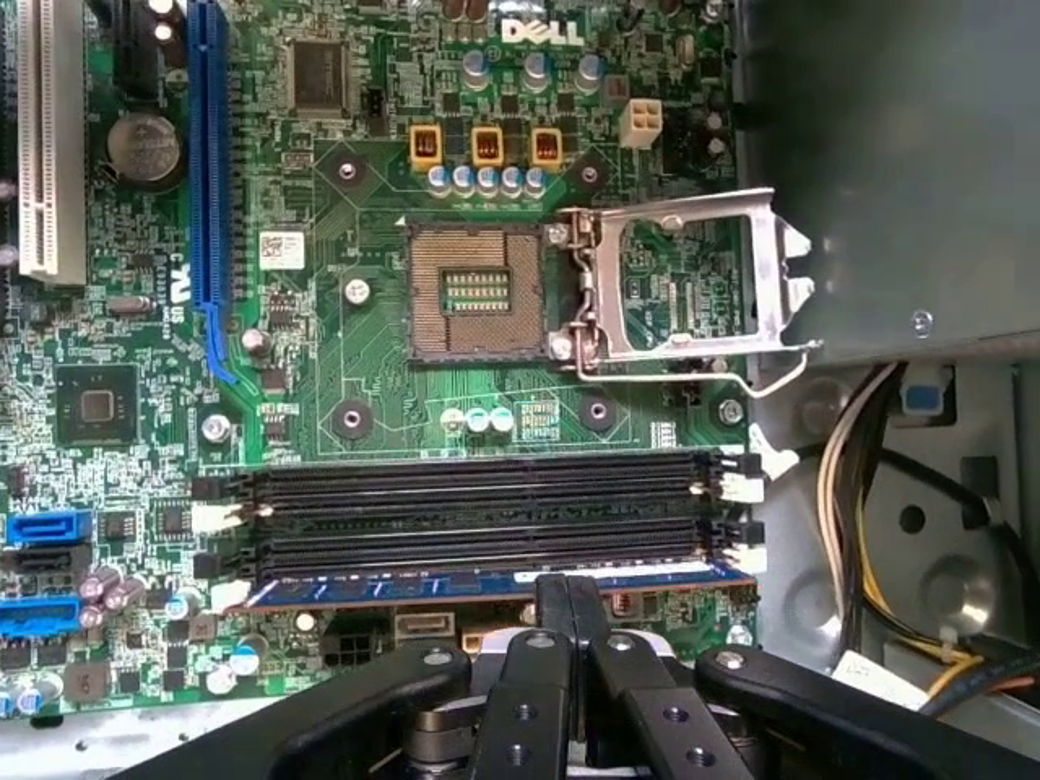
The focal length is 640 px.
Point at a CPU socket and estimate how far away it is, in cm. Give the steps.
Pixel: (472, 291)
Opposite edges: (476, 226), (476, 361)
Size in pixels = 361 - 226 = 135 px
Physical size ≈ 4.1 cm
Distance from the camera = focal length × physical size / size in pixels = 640 × 4.1 / 135 = 19.4 cm
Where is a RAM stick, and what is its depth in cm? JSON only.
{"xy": [488, 580], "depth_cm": 18.3}
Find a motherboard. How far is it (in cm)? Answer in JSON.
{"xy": [358, 356], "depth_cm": 19.3}
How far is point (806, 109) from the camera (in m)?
0.19
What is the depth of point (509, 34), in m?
0.20
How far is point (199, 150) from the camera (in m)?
0.18
